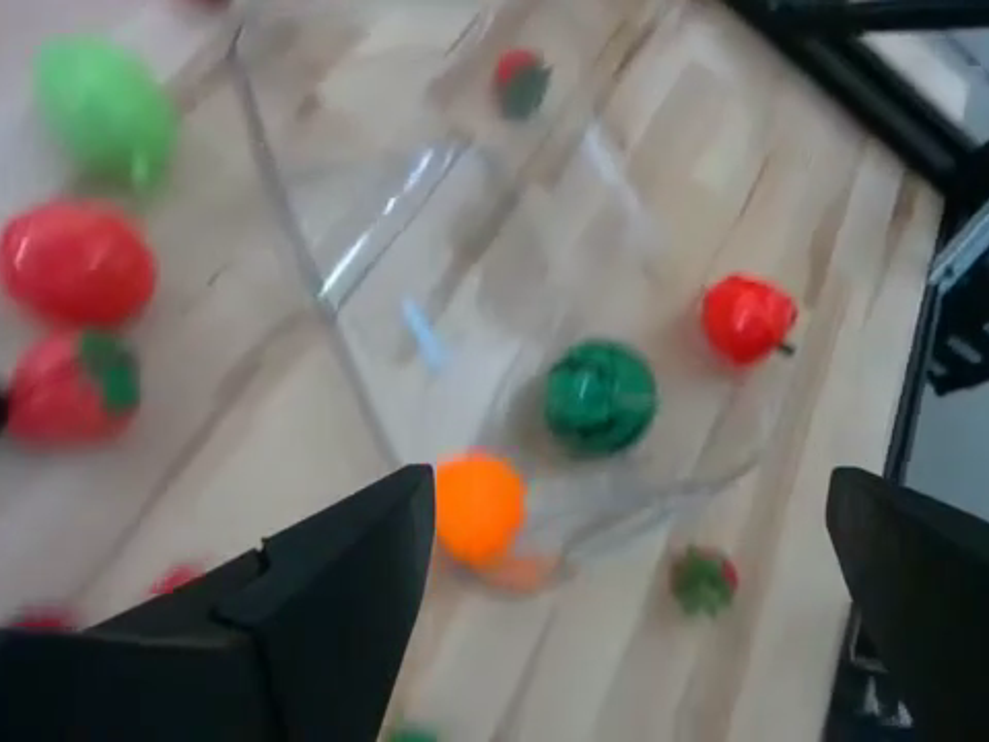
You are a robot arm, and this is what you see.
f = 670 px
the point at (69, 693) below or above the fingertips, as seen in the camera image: Below.
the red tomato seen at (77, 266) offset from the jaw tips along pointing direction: 167 millimetres.
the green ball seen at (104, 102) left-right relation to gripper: Left.
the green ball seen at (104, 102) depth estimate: 282 millimetres.
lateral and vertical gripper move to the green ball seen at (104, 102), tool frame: 212 millimetres to the left, 70 millimetres up.
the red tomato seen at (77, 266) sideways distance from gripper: 210 millimetres to the left.
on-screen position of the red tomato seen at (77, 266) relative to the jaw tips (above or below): Above.
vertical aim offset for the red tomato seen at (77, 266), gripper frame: 7 millimetres up.
